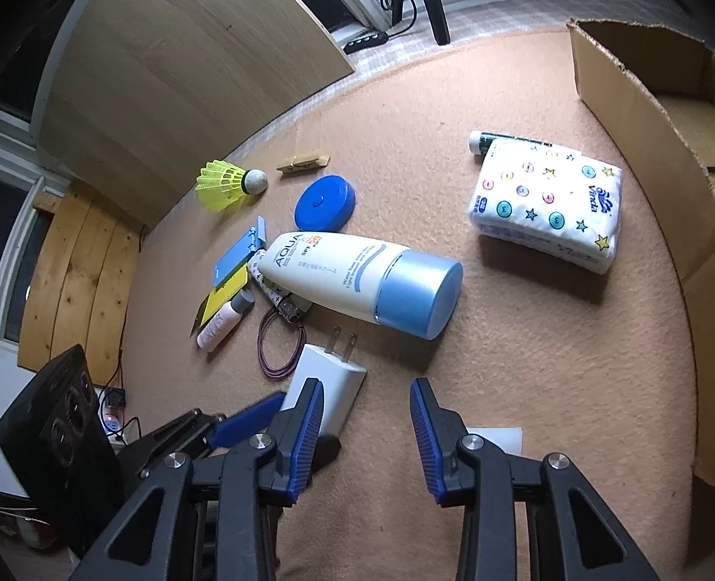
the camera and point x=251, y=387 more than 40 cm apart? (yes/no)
No

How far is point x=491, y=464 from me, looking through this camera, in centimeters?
Approx. 6.1 cm

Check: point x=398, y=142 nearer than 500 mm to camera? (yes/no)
Yes

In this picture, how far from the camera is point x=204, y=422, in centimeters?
Approx. 15.1 cm

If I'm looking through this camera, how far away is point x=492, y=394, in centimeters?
Approx. 12.3 cm

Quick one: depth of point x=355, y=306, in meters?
Approx. 0.148 m

